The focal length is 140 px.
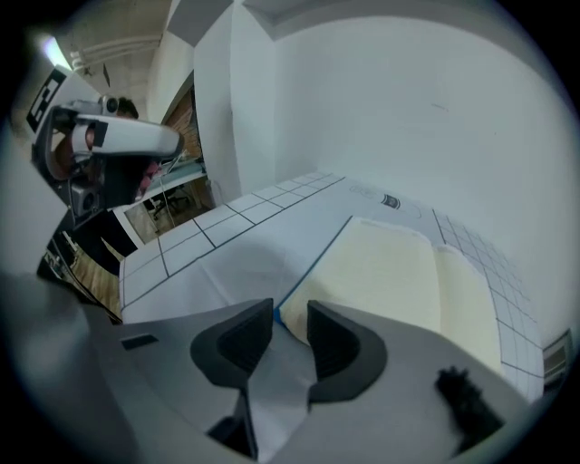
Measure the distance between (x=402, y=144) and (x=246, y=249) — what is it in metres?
0.465

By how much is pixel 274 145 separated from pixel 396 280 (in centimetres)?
64.2

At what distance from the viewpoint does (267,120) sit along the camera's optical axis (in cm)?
46.5

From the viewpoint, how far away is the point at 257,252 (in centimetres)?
16.8

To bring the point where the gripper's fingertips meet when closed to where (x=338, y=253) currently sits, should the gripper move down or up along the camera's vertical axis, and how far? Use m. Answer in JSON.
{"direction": "up", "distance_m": 0.027}

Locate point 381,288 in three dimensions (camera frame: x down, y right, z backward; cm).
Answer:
(6.1, 9.8, -12.9)

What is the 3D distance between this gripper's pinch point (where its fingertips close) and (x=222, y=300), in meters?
0.063

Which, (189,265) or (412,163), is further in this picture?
(412,163)

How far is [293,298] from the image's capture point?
0.123 m

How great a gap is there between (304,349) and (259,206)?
0.771 feet

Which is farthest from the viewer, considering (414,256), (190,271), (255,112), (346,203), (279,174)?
(279,174)

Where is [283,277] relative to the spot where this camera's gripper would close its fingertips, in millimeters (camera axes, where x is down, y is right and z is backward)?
(-5, -2, -35)

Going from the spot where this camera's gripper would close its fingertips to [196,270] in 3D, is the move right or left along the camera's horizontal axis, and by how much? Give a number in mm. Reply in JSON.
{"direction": "left", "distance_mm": 106}

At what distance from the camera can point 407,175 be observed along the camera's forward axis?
1.022 ft

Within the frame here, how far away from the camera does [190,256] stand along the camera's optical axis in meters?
0.156

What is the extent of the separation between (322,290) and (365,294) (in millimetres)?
47

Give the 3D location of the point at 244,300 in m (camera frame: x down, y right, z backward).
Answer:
(0.064, -0.046, -0.119)

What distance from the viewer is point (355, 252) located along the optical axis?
0.564 feet

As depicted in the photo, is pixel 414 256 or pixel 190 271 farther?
pixel 414 256

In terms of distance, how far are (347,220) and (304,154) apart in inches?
15.26

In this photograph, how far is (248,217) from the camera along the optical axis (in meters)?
0.229

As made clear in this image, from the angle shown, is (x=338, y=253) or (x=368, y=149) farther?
(x=368, y=149)

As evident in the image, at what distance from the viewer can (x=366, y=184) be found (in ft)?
1.280

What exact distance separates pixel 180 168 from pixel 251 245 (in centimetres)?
104.6

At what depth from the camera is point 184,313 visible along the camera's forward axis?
0.100 meters

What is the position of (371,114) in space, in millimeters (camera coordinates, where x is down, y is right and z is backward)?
(-340, 227, -287)

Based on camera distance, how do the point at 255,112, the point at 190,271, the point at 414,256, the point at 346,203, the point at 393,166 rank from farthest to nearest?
the point at 255,112 → the point at 393,166 → the point at 346,203 → the point at 414,256 → the point at 190,271
